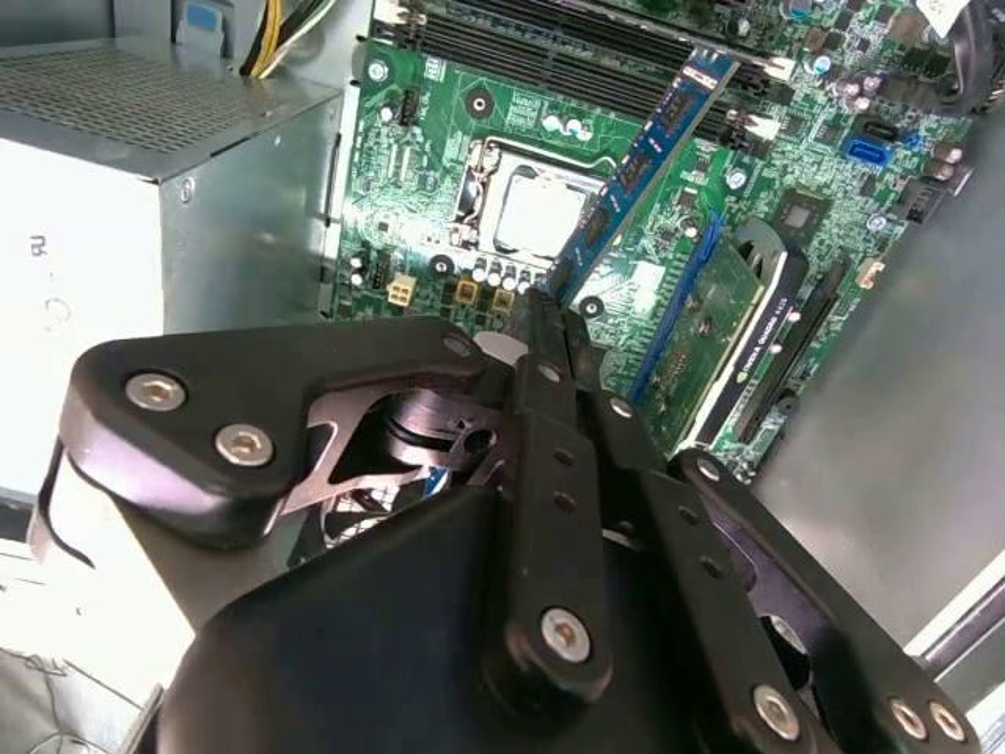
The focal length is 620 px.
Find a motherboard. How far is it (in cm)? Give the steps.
Pixel: (504, 109)
Edge pixels: (350, 174), (892, 248)
Apparent size = sqrt((892 - 350)**2 + (248 - 174)**2) = 547 px
True size ~ 24.5 cm
Depth = focal length * true size / apparent size = 620 * 24.5 / 547 = 27.8 cm
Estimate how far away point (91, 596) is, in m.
0.080
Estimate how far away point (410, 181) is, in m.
0.278
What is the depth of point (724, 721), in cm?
6.4
